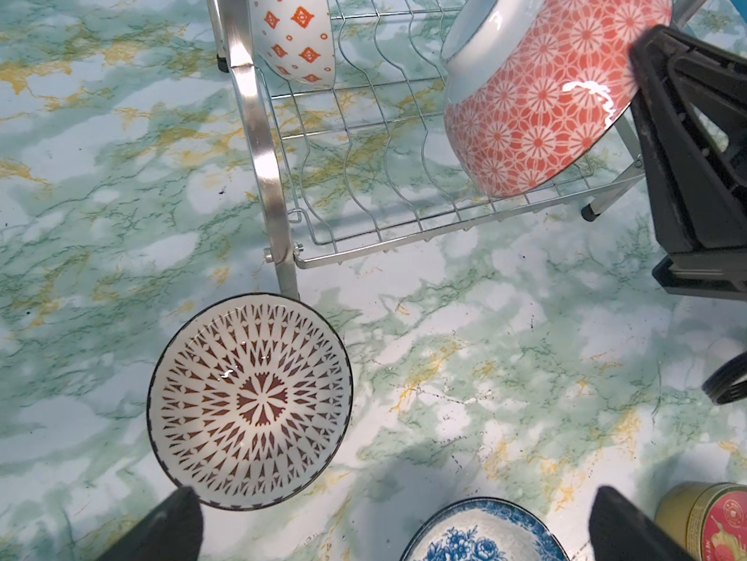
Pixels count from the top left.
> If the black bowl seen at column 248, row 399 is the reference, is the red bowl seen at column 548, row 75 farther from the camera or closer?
Closer.
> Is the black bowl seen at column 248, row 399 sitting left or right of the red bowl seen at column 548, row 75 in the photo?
Left.
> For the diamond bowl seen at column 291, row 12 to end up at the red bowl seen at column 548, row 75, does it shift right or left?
Right.
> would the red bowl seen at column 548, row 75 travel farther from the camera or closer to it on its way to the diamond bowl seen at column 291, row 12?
Farther.
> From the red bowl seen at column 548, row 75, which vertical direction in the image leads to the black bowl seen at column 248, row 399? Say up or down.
Down.
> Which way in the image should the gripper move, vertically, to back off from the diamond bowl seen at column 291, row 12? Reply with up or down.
Down.
